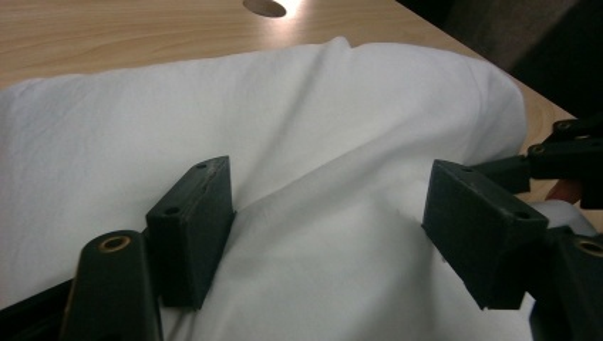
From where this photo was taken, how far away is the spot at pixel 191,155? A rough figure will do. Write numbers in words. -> sixteen centimetres
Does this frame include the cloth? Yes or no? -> yes
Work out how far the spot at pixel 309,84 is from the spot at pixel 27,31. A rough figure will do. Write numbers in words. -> twenty-one centimetres
